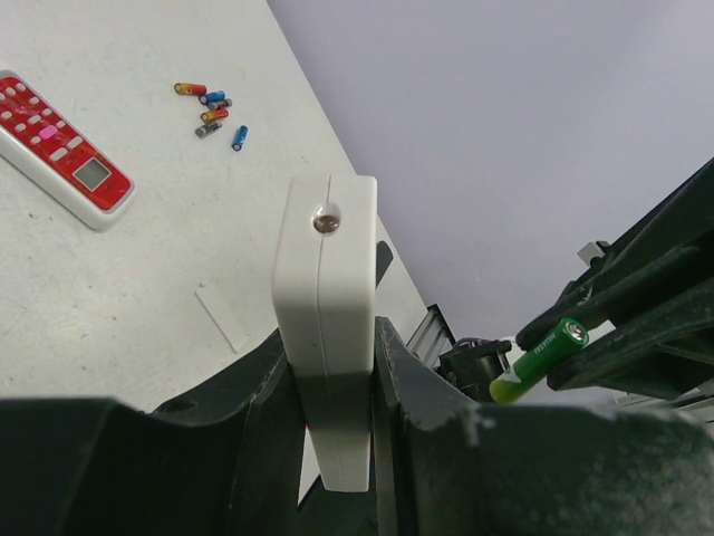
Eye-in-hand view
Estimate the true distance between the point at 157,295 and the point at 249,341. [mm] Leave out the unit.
92
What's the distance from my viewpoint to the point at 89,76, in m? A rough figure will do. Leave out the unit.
0.36
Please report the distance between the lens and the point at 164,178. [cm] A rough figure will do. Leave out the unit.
38
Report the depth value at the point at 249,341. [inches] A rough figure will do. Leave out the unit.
15
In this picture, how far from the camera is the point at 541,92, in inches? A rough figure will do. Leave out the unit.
28
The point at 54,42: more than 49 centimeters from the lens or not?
No
